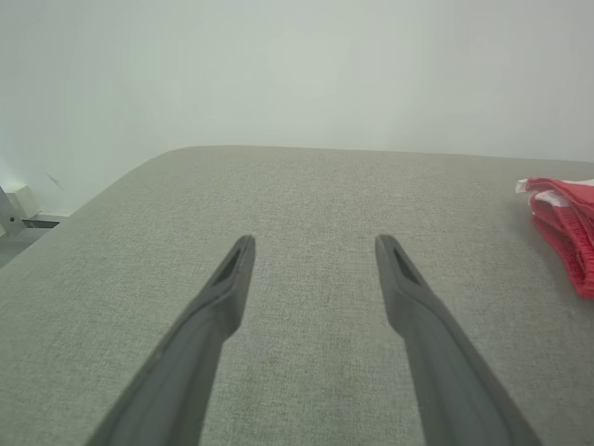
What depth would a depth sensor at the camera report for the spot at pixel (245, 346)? 204 mm
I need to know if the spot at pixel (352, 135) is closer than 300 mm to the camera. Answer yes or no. no
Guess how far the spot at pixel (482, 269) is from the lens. 239 mm
